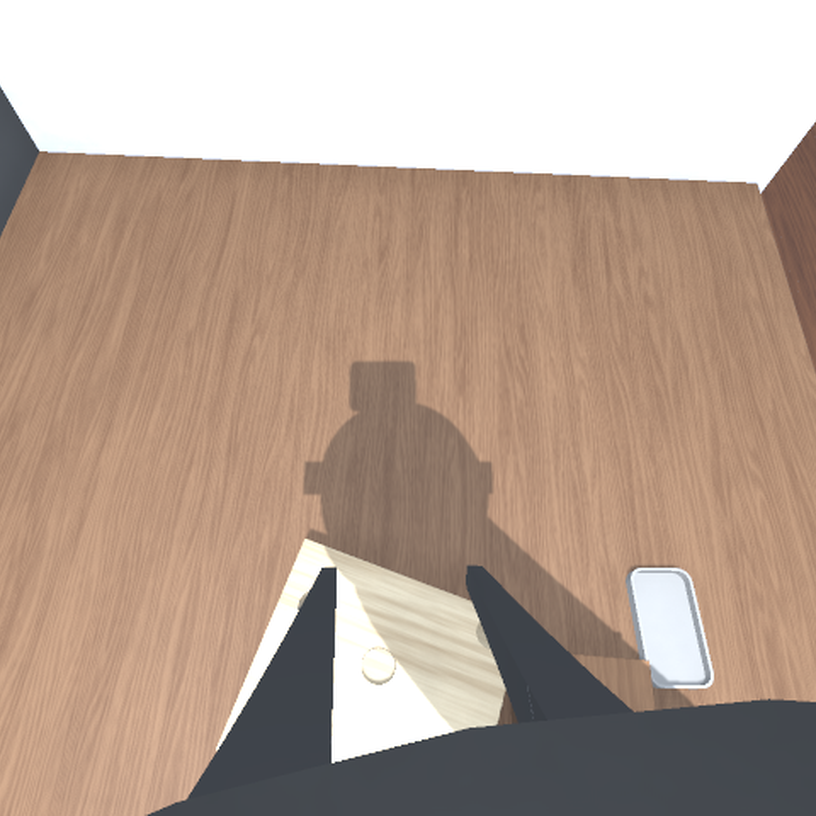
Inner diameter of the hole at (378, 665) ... 2 centimetres
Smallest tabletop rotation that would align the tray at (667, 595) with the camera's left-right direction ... 89 degrees
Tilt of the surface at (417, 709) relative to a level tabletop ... 0 degrees
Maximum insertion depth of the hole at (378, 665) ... 1 centimetre
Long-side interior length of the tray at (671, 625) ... 8 centimetres
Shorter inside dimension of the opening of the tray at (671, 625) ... 4 centimetres
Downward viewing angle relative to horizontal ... 63 degrees
